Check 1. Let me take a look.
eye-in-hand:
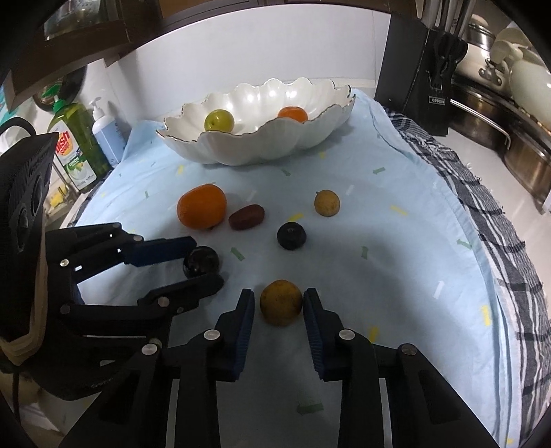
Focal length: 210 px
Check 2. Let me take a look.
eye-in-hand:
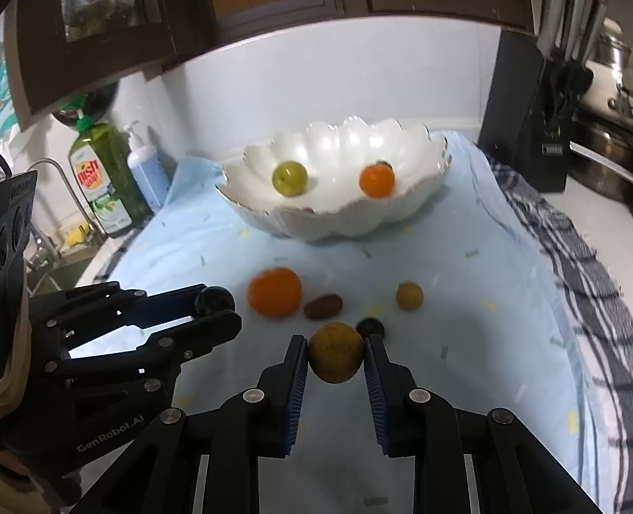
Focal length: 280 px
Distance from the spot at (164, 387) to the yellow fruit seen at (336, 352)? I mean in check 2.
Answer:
I get 7.4 cm.
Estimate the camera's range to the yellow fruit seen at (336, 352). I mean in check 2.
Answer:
The camera is 11.2 cm from the yellow fruit seen at (336, 352).
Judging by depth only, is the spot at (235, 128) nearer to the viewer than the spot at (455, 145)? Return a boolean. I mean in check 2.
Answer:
False
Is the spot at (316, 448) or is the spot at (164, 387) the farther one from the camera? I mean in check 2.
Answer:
The spot at (316, 448) is further away.
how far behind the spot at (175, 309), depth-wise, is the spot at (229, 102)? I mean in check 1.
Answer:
That's about 23.6 cm.
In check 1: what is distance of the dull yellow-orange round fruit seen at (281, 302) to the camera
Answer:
I'd say 11.4 cm.
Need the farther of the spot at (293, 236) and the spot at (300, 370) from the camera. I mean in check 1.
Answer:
The spot at (293, 236), it's more distant.
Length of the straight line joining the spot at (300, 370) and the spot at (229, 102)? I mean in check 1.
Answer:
Roughly 42.8 cm in a straight line.
